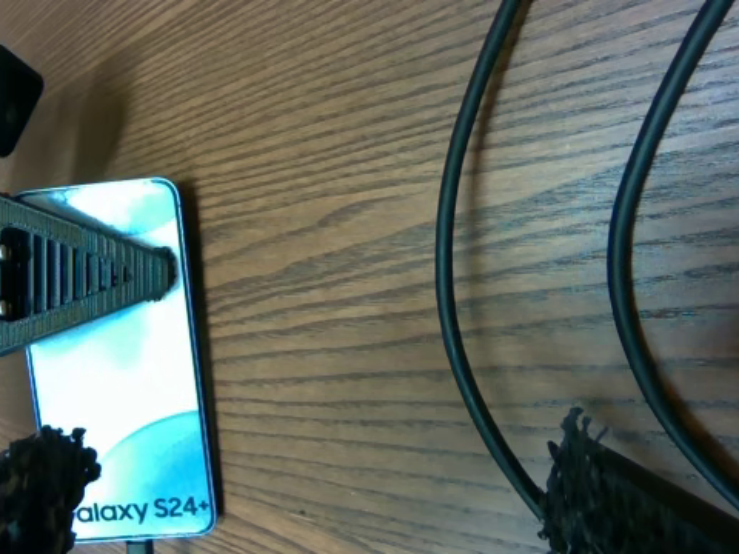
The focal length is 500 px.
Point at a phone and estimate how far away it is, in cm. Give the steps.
Location: (117, 382)
Opposite edges: (32, 372), (197, 353)
Apparent span = √((197 − 32)² + (372 − 353)²) = 166 px
Actual span ≈ 7.2 cm
Distance from the camera = focal length × actual span ÷ apparent span = 500 × 7.2 ÷ 166 = 21.7 cm
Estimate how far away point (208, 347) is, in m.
0.22
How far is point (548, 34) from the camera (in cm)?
12.9
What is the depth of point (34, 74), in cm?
22.1
